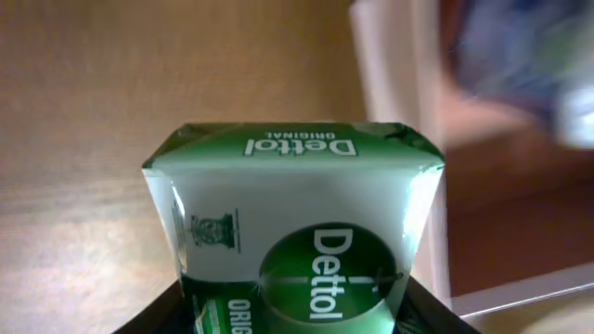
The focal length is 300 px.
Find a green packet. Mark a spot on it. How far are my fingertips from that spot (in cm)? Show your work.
Where the fingertips would meet: at (295, 274), depth: about 9.5 cm
Green packet: at (293, 200), depth: about 5.6 cm
Ahead = object depth - fingertip depth = 5.6 - 9.5 = -3.9 cm
Right of the fingertips: about 0.0 cm
Down from the fingertips: about -2.8 cm
Straight-line distance = sqrt(ahead^2 + right^2 + down^2) = sqrt((-3.9)^2 + 0.0^2 + (-2.8)^2) = 4.8 cm
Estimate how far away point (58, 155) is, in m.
0.218
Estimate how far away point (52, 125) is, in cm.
20.9
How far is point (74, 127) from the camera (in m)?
0.211
